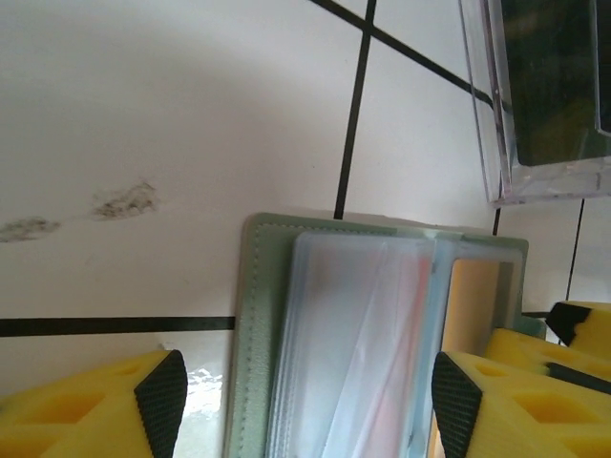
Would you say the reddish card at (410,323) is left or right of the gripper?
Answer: right
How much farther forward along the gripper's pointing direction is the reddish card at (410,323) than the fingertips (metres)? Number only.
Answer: 0.049
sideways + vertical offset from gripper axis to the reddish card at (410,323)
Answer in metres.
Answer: right by 0.041 / down by 0.027
